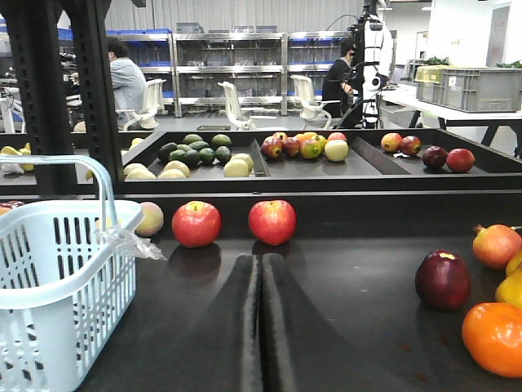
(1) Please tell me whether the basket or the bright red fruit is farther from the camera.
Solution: the bright red fruit
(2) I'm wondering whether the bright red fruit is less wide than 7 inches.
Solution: yes
